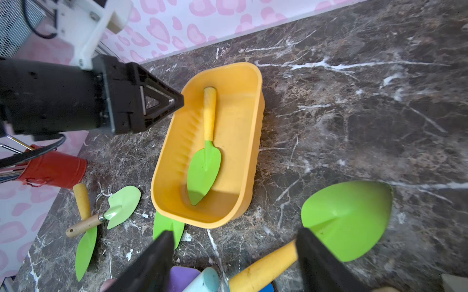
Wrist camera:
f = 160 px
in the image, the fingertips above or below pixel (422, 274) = above
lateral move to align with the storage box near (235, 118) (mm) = right: 4
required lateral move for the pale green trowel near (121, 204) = left
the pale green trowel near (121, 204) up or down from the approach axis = down
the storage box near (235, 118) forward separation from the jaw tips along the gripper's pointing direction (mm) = 245
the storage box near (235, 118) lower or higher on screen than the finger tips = higher
